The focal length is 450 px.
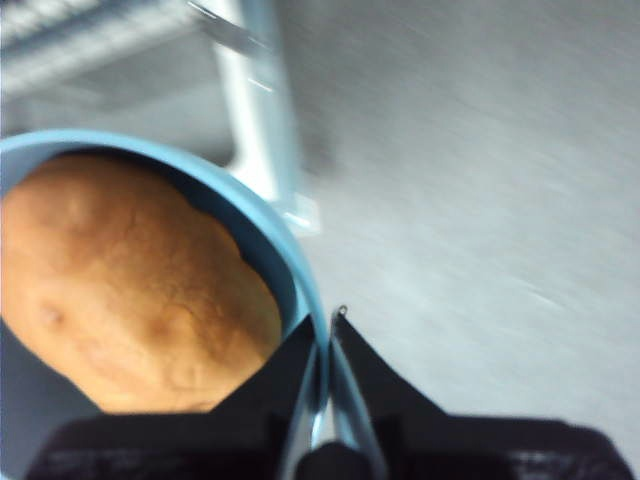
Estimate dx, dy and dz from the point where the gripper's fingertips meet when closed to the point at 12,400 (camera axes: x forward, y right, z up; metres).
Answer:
(0.017, -0.105, -0.028)

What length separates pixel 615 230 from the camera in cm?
24.9

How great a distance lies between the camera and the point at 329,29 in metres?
0.28

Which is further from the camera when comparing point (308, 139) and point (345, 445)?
point (308, 139)

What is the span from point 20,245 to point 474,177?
228 millimetres

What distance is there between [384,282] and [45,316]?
8.38 inches

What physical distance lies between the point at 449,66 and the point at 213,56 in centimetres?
16.1

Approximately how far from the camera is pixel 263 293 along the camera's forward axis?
0.481 ft

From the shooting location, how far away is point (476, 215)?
27.3 centimetres

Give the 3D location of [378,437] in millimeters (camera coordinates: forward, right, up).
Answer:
(70, 8, -31)

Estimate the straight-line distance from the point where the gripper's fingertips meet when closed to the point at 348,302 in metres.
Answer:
0.18

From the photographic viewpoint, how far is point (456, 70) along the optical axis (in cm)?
26.2

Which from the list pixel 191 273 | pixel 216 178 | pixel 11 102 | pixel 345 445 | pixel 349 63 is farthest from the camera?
pixel 11 102

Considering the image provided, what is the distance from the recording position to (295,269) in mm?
112

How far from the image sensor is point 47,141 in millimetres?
115

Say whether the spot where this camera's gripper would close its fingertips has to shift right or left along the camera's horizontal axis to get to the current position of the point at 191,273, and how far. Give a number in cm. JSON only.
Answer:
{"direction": "left", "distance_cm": 3.9}

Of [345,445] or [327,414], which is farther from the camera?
[327,414]

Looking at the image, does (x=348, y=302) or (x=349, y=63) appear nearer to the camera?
(x=349, y=63)

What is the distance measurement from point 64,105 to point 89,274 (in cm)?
31.6

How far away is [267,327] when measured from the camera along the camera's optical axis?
0.463 ft

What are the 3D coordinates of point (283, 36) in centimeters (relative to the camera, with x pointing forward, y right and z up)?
(29.5, -2.9, 13.2)

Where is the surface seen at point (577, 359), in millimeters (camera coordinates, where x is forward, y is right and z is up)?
(267, 147, -71)

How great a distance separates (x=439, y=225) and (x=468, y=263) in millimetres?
29

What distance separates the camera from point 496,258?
27.3 centimetres

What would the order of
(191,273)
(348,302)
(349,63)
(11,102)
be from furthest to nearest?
(11,102) → (348,302) → (349,63) → (191,273)

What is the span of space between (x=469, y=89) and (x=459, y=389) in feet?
0.62

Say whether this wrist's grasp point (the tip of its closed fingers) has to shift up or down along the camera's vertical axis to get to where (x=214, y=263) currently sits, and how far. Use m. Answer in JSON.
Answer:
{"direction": "up", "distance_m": 0.018}
